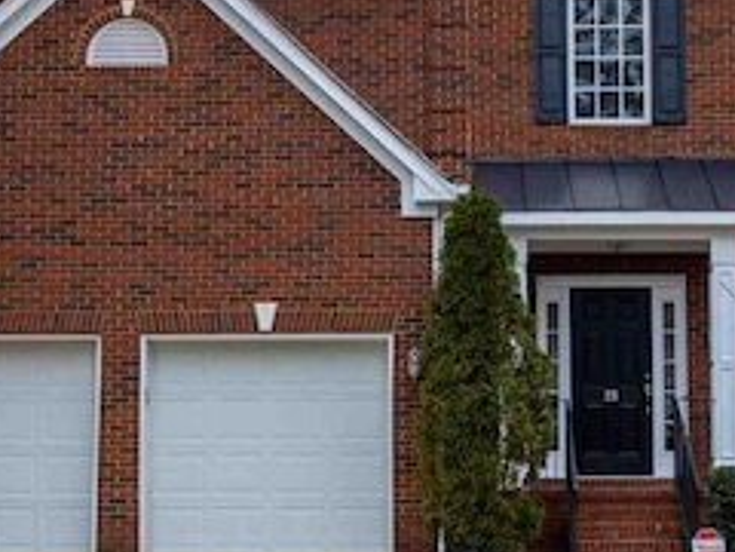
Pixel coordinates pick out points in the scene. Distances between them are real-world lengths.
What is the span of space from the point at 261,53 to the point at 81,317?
294cm

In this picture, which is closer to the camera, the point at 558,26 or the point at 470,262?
the point at 470,262

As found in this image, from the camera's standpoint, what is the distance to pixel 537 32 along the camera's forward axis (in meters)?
17.0

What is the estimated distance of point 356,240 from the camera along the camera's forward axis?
585 inches

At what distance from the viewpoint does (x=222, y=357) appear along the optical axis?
1493 cm

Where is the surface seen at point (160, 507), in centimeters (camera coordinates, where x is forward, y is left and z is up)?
(1475, 190, -212)

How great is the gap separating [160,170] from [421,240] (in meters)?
2.48

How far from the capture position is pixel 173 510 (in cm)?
1475

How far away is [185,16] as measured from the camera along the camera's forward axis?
1506 centimetres

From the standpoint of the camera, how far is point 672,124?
55.2ft

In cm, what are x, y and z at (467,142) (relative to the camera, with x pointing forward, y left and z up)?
(1679, -102, 137)

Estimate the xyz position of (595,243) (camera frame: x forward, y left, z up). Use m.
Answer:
(16.18, -2.24, 0.32)

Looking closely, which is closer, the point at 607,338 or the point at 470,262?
the point at 470,262

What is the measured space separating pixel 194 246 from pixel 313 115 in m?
1.64

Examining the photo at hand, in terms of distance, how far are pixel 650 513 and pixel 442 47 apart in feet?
17.2

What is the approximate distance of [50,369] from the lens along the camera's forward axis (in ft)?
48.7

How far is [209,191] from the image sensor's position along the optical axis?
1488 cm

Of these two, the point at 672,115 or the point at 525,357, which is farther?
the point at 672,115

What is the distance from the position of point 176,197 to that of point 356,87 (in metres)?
2.92

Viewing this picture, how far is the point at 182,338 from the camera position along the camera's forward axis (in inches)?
583

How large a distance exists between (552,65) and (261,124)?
3.60m
